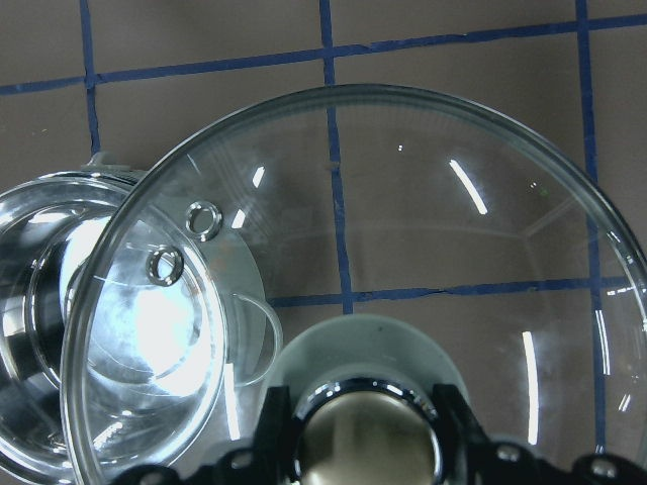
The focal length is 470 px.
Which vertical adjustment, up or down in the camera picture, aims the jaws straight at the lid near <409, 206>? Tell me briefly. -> Up, in its own frame.
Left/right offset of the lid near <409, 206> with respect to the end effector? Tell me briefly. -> Approximately 2.6 inches to the right.
